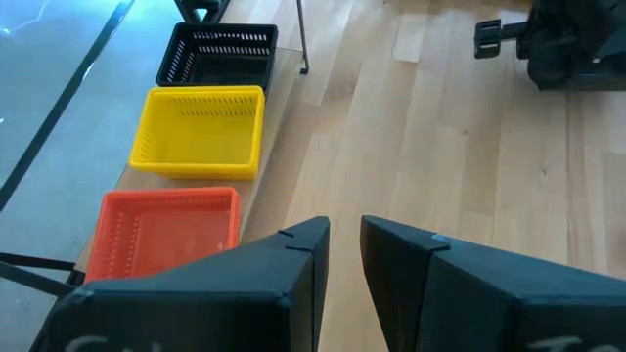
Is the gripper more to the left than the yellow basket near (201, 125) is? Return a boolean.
False
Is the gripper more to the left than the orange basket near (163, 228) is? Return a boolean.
False
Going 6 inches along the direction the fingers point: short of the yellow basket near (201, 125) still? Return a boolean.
True
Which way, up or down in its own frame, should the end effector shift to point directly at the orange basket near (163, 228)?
It's down.
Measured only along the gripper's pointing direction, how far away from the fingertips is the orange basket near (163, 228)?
Something like 10.0 inches.
